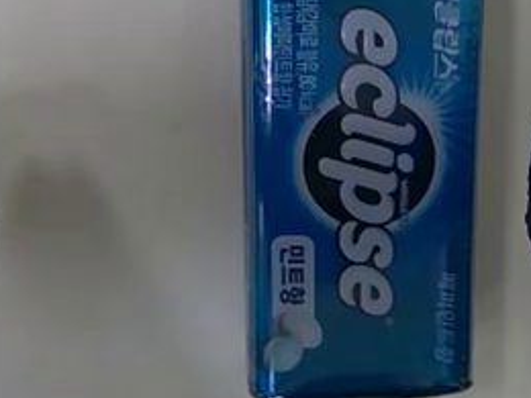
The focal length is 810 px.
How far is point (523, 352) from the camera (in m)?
0.158
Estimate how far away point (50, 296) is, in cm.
14.8
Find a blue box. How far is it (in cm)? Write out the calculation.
Location: (360, 27)
Edge pixels: (246, 170), (474, 170)
Span in pixels = 474 - 246 = 228 px
Real span ≈ 3.7 cm
Depth = focal length × real span / span in pixels = 810 × 3.7 / 228 = 13.1 cm
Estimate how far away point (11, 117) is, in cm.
14.2
